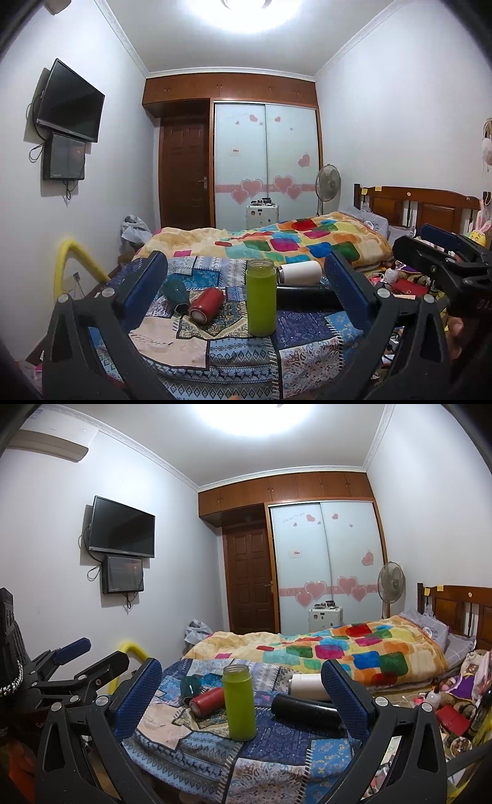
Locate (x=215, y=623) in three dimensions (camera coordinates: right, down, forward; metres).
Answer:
(-0.394, 0.239, 3.009)

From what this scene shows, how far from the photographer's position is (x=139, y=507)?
57.80 inches

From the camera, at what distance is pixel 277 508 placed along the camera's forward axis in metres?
2.260

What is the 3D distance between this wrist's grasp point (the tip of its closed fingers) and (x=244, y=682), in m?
0.245

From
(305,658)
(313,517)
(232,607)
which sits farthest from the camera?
(232,607)

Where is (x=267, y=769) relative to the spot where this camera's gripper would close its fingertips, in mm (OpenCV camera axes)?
(49, 269, 130)

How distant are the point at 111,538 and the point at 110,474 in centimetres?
65.5

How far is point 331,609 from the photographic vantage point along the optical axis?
1.869m

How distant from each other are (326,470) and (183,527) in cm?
211.2

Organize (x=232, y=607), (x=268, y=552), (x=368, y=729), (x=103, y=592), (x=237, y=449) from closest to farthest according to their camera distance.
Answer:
(x=368, y=729)
(x=103, y=592)
(x=237, y=449)
(x=268, y=552)
(x=232, y=607)

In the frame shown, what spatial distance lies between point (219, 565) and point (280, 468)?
1.911 metres

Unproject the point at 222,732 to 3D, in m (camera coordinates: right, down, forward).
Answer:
(-0.044, 0.303, 0.392)

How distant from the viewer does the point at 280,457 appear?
1778 mm

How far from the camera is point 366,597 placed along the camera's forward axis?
2004 mm

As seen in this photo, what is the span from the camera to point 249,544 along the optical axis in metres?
3.047

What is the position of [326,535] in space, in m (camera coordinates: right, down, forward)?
(1.084, -0.913, 2.096)

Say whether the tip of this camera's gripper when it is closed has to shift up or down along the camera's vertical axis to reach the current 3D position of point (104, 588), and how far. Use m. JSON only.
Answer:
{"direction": "up", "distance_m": 0.185}

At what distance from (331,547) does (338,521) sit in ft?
1.275

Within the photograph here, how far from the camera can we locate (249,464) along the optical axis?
6.524 feet

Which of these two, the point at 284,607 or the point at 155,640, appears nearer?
the point at 155,640

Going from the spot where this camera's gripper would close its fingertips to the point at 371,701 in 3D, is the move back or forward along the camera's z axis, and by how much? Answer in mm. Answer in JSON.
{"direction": "back", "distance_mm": 58}

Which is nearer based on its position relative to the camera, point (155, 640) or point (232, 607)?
point (155, 640)

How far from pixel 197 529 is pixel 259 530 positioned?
104.2 centimetres

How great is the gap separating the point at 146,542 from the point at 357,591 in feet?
7.879

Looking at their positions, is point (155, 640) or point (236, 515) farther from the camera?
point (236, 515)

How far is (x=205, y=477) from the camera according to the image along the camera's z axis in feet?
7.321

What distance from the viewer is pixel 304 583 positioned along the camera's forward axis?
7.463ft
